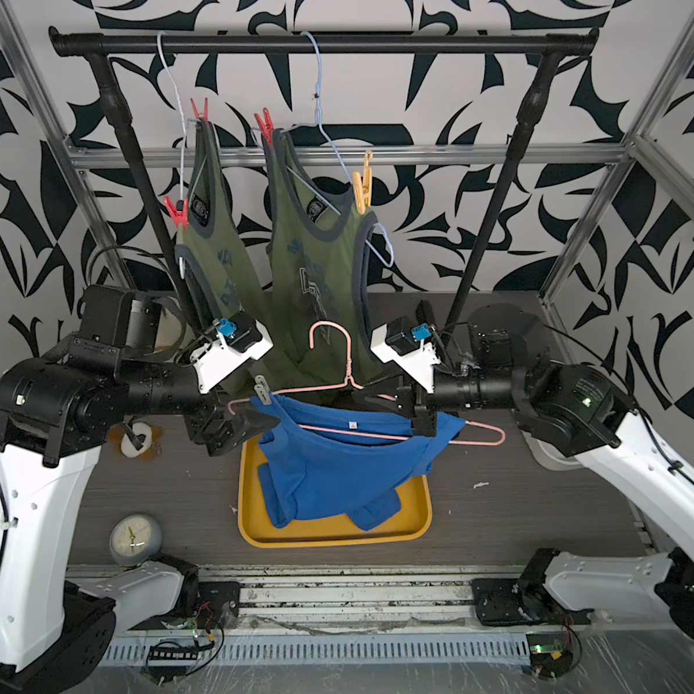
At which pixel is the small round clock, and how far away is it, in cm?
(135, 539), 78.9 cm
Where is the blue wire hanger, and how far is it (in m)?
(380, 240), 1.162 m
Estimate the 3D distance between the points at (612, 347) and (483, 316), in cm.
75.1
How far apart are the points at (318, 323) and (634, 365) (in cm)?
81.8
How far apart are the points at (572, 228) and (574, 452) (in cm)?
87.2
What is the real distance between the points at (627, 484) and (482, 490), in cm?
49.3
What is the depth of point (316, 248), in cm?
74.1
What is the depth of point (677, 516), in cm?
40.8
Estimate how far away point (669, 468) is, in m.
0.41
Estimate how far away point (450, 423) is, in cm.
57.0
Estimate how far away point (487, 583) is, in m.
0.78
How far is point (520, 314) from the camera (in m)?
0.44
